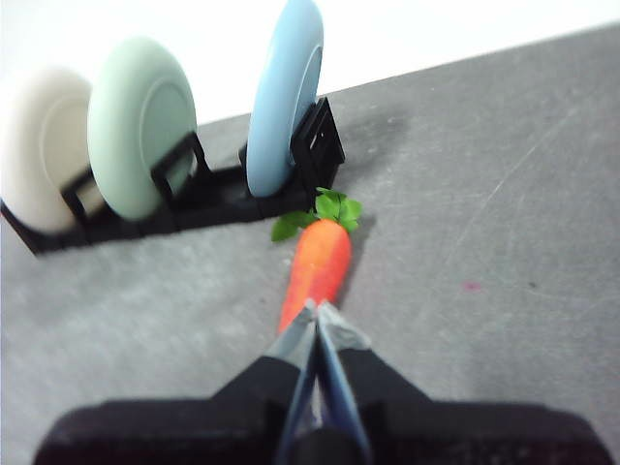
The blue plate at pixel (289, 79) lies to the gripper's left.
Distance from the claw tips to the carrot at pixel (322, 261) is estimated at 18.4cm.
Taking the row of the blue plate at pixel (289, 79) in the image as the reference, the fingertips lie below it.
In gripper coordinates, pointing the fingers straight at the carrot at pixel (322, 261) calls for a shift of 0.4cm to the right and 6.3cm down.
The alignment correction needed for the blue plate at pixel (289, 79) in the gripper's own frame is 2.3cm to the left and 5.8cm up.
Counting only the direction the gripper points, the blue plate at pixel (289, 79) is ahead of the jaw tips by 26.0cm.
